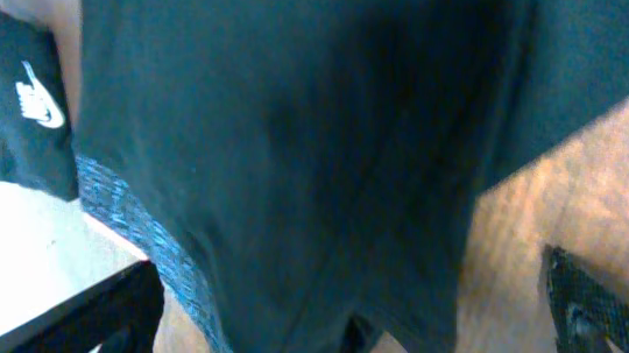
| the teal garment @ (336, 75) separation from fingertips | 56 mm. |
